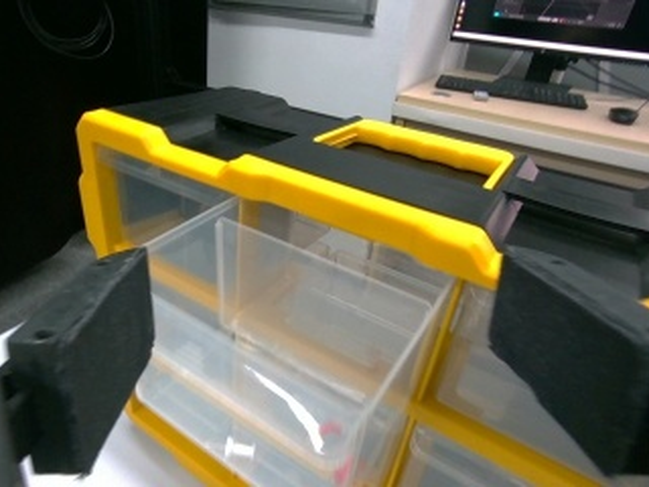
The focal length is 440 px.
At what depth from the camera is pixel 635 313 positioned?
0.07 meters

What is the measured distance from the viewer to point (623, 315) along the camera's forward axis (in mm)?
75

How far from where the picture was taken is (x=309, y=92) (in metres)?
1.48

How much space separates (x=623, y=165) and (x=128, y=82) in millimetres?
1480

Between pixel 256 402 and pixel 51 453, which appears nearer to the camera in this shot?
pixel 51 453

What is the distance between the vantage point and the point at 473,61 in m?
1.86

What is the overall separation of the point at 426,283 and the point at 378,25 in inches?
49.57

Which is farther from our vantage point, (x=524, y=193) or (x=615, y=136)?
(x=615, y=136)

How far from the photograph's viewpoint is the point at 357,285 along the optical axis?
0.20 m

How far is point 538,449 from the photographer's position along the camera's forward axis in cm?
21.5

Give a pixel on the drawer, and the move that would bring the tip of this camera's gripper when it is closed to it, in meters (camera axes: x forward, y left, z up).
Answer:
(311, 325), offset (0.115, 0.005, -0.036)

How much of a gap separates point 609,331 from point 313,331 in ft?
0.55

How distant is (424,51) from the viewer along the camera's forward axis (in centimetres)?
144.7

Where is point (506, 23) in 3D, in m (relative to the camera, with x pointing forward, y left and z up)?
(1.491, -0.588, 0.719)

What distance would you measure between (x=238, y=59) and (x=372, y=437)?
1609 millimetres

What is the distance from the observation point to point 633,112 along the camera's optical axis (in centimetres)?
133.0

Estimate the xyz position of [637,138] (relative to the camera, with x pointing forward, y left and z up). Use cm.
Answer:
(117.5, -78.0, 26.2)

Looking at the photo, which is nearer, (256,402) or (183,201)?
(256,402)
